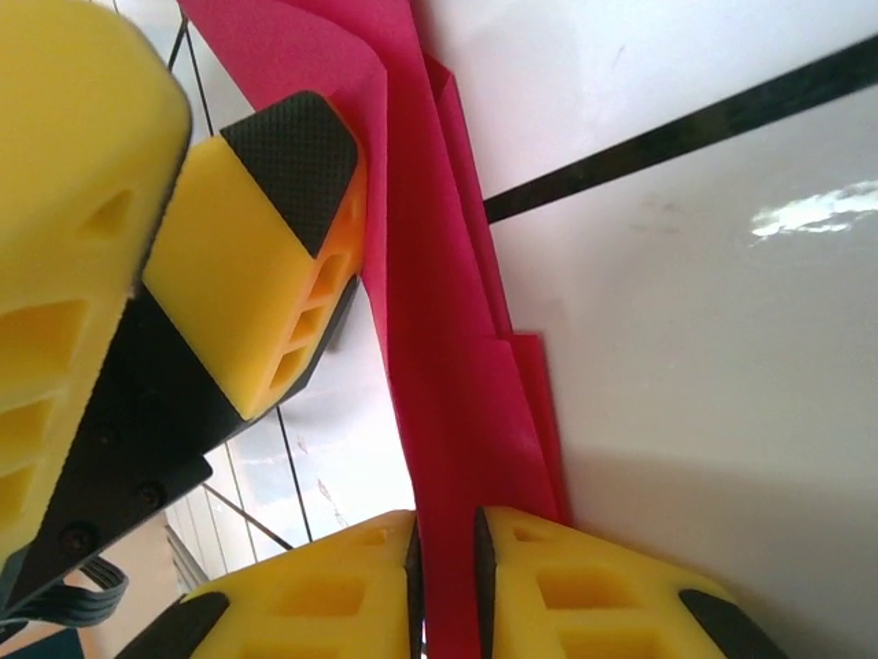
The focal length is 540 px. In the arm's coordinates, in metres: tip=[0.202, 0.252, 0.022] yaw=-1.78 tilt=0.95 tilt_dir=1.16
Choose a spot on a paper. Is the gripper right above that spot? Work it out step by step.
Paper: pixel (453, 372)
Going straight down, the gripper lands at: (450, 535)
Gap right in the picture: about -0.007 m
Gap up in the picture: about 0.026 m
Picture right, in the arm's axes = (cos(yaw), sin(yaw)) = (cos(-1.78), sin(-1.78)) = (-0.208, -0.978)
Picture up, in the arm's axes = (-sin(yaw), cos(yaw)) = (0.978, -0.208)
Move = gap right * picture right + gap up * picture up = -0.007 * (-0.208, -0.978) + 0.026 * (0.978, -0.208) = (0.027, 0.001) m
Goal = tip + move = (0.202, 0.252) + (0.027, 0.001) = (0.229, 0.253) m
Distance to move = sqrt(0.027^2 + 0.001^2) = 0.027 m
Lined up (within 0.02 m)? 0.027 >= 0.02, so no
